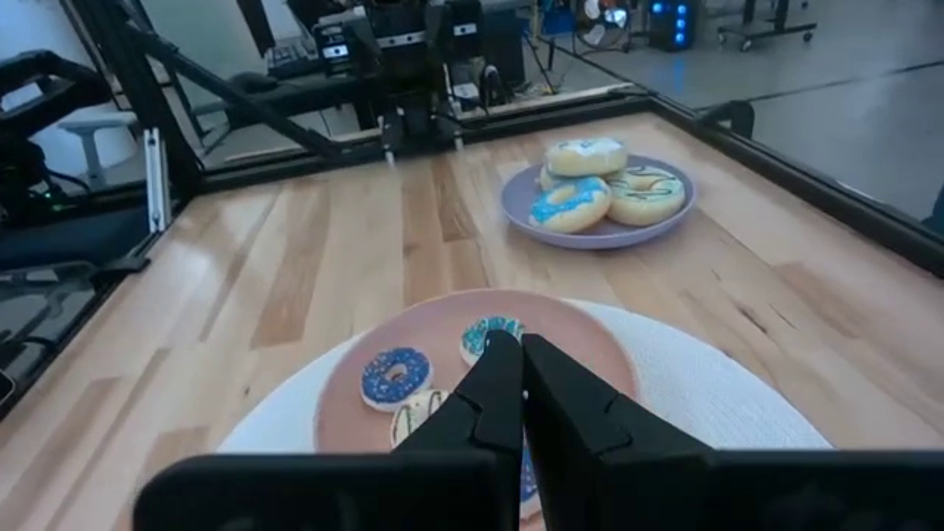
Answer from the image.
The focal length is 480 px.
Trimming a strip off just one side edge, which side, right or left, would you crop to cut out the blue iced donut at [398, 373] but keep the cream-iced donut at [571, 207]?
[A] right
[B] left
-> B
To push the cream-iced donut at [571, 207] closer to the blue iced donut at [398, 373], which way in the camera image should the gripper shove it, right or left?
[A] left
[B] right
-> A
